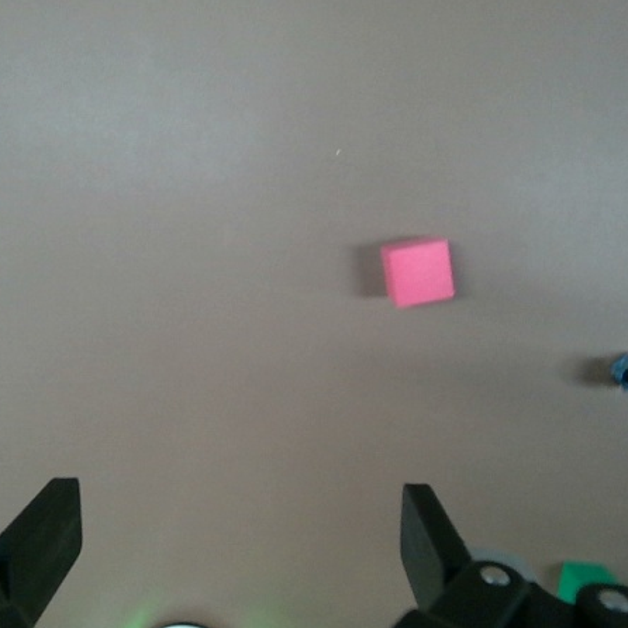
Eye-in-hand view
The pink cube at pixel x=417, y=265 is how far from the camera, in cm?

55.7

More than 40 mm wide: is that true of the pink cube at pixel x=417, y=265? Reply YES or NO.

YES

